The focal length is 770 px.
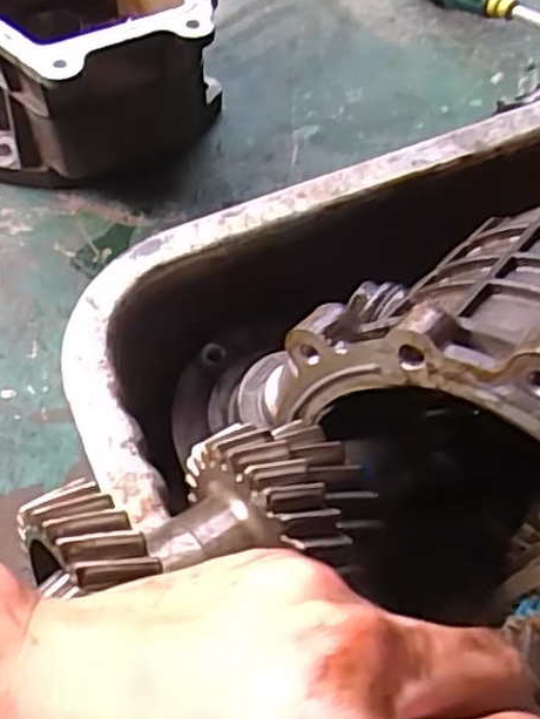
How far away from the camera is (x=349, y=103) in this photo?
0.582 meters

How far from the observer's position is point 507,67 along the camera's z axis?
61.7cm

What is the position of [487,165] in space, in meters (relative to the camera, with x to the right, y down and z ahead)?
(0.115, -0.103, 0.413)

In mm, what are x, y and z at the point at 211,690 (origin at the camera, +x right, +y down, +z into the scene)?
(-11, 61, 149)

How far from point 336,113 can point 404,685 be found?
0.493 meters

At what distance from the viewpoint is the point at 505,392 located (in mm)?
230

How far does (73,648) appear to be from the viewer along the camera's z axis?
163 millimetres

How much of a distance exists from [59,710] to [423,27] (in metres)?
0.629

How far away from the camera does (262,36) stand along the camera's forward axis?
630 millimetres

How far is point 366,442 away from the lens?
290mm

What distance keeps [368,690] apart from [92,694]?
2.10 inches

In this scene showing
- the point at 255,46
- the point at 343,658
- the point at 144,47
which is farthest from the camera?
the point at 255,46

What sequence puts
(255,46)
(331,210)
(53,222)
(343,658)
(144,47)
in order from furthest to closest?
(255,46)
(53,222)
(144,47)
(331,210)
(343,658)

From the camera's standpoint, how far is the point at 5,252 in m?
0.495

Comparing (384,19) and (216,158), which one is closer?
(216,158)

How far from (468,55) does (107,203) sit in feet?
1.060

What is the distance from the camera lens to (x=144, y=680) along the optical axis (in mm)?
155

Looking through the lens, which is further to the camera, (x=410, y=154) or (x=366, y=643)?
(x=410, y=154)

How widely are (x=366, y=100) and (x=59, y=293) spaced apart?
282 millimetres

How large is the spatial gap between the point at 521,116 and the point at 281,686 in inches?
14.35

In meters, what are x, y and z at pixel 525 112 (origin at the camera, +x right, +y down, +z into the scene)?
(0.139, -0.136, 0.425)

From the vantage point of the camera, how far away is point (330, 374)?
0.270 metres

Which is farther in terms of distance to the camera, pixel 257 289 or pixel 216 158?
pixel 216 158
